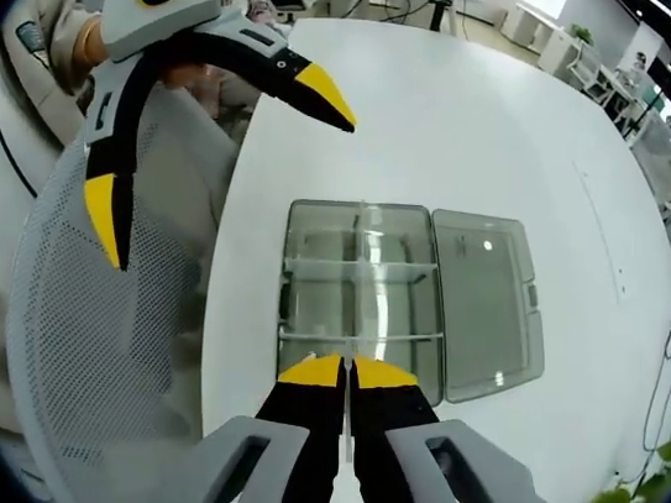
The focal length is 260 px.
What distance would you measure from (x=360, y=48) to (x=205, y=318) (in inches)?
20.75

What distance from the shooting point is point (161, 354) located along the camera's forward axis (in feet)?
0.608

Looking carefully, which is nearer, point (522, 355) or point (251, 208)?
point (522, 355)

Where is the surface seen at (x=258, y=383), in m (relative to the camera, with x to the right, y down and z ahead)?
(-0.066, 0.113, 0.196)

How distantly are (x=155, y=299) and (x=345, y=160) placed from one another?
0.813 feet

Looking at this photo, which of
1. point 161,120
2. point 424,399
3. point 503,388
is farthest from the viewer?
point 161,120

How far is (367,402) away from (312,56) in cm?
51.6

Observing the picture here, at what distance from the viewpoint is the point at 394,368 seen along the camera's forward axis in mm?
91

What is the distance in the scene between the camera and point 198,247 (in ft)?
0.827

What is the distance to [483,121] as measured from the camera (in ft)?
1.087

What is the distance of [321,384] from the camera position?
8.1 centimetres

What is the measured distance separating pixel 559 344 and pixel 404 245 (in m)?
0.228

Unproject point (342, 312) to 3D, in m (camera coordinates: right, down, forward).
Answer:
(0.006, 0.052, 0.222)

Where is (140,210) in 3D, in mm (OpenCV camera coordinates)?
(-180, -35, 189)

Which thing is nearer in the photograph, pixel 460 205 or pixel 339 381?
pixel 339 381

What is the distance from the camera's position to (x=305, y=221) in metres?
0.230

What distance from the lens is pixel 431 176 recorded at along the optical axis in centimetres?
28.1

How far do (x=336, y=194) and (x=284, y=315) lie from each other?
0.140m

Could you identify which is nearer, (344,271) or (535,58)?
(344,271)

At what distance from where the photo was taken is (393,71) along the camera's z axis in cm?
37.1

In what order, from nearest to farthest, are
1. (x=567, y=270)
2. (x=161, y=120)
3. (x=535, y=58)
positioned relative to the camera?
(x=161, y=120) → (x=567, y=270) → (x=535, y=58)

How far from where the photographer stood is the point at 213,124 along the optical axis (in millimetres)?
253

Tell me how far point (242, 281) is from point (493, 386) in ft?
0.786
